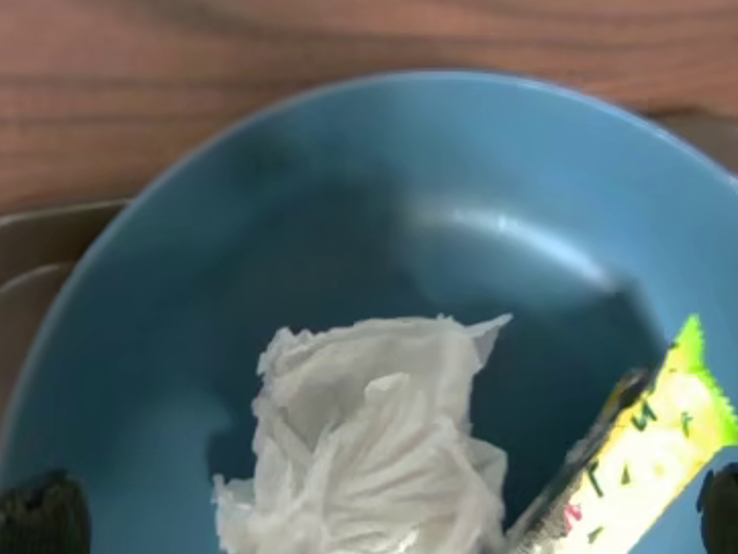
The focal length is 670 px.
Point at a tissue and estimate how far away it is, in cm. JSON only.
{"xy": [360, 522], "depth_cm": 13.3}
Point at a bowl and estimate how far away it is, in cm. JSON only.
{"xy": [465, 195], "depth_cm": 18.8}
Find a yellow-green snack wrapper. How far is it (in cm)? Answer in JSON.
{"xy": [638, 460], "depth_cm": 17.3}
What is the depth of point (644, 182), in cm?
18.0
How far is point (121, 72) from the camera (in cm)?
21.0
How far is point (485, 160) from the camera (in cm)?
18.4
